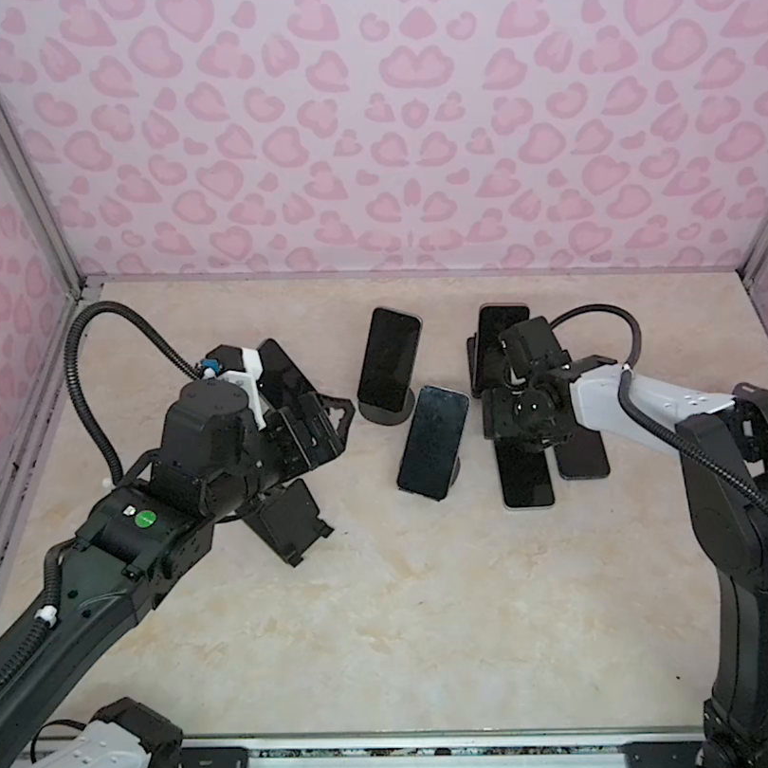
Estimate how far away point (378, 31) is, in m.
0.944
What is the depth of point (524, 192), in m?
1.141
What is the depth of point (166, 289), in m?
1.215
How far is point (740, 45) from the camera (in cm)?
96.1
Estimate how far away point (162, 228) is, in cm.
118.0
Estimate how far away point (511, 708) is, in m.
0.805
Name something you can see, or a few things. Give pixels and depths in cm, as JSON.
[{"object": "centre green phone on stand", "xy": [437, 425], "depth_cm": 94.0}, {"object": "back middle green phone", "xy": [392, 338], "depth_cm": 96.8}, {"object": "round stand", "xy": [381, 414], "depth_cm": 103.5}, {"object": "black folding stand", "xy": [475, 387], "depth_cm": 107.4}]
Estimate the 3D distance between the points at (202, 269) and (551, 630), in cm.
80.4
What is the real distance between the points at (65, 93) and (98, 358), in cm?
39.9
